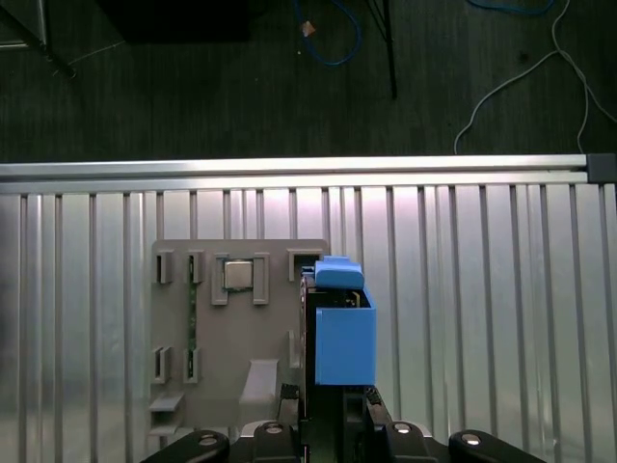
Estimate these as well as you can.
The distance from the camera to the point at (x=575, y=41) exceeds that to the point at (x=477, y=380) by 0.918 m.
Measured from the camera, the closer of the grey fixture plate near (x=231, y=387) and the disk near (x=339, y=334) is the disk.
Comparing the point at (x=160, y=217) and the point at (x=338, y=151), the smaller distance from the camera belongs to the point at (x=160, y=217).
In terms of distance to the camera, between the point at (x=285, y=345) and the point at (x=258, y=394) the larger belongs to the point at (x=285, y=345).
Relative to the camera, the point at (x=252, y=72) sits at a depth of 1.298 m.
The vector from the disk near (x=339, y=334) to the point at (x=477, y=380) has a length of 0.426 m.
